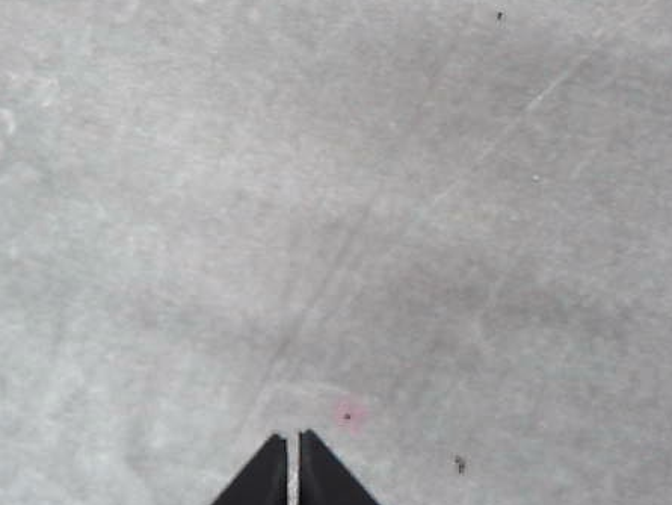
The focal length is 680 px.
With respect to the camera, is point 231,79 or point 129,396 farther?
point 231,79

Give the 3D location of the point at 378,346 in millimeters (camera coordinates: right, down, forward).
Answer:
(14, 31, 221)

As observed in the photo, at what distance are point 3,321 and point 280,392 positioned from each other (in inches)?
3.89

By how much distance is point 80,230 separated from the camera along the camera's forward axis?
0.234 m

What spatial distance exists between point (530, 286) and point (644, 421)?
5.2cm

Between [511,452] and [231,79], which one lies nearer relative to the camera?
[511,452]

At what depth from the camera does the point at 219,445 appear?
0.215 m

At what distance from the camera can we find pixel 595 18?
0.795ft

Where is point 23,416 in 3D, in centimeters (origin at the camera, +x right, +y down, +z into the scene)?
(-10.4, 5.5, 22.0)

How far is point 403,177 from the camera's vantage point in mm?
233

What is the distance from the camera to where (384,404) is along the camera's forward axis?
216mm

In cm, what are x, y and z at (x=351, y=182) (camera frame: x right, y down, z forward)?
(0.5, -2.4, 23.3)

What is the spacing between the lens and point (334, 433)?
0.705 ft

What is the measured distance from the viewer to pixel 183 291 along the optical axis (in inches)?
8.95

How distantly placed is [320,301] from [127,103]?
10.0 centimetres

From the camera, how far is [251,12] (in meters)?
0.249

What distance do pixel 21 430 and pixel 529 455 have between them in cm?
16.4

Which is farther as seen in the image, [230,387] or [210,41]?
[210,41]

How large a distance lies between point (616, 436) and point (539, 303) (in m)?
0.046

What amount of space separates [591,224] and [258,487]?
16.4 centimetres

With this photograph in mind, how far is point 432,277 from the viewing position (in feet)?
0.738
